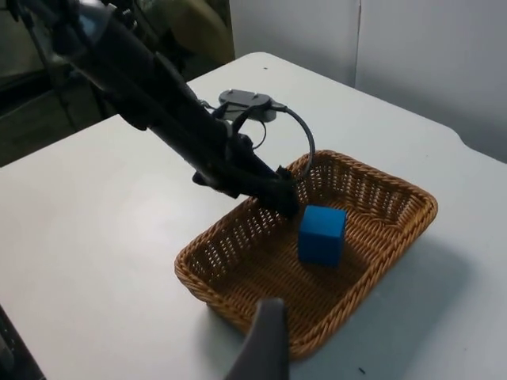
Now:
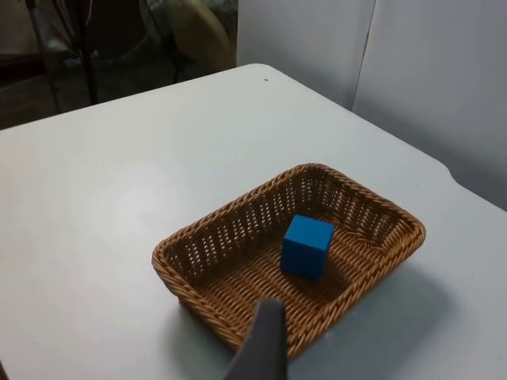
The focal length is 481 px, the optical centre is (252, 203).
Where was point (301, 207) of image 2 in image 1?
[313, 195]
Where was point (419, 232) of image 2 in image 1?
[431, 205]
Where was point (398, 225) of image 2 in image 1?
[410, 201]
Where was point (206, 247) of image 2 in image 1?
[225, 249]
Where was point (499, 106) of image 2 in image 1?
[500, 64]
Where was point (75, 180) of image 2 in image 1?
[94, 198]
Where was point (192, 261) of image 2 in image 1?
[213, 264]
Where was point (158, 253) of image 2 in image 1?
[180, 262]
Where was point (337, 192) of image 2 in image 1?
[347, 176]
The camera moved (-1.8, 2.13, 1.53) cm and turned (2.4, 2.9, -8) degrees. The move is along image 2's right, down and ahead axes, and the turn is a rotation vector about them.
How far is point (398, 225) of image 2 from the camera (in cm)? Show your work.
Match in image 1: (410, 201)
Lens distortion: small
Without the rotation = (410, 201) rotated by (-2.4, -2.9, 8) degrees = (381, 241)
Shift in x = 381 - 398 = -17 px
Pixels from centre = 381 - 252 = 129 px
Depth = (focal length * move right - pixels from centre * move ahead) / shift = (481 * (-1.8) - 129 * 1.53) / (-17) = (-865.8 - 197.37) / (-17) = -1063.17 / (-17) = 62.5 cm
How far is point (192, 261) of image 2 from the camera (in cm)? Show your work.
Match in image 1: (213, 264)
Lens distortion: small
Without the rotation = (213, 264) rotated by (-2.4, -2.9, 8) degrees = (178, 277)
Shift in y = 277 - 261 = 16 px
Pixels from centre = 277 - 203 = 74 px
Depth = (focal length * move down - pixels from centre * move ahead) / shift = (481 * 2.13 - 74 * 1.53) / 16 = (1024.53 - 113.22) / 16 = 911.31 / 16 = 57.0 cm
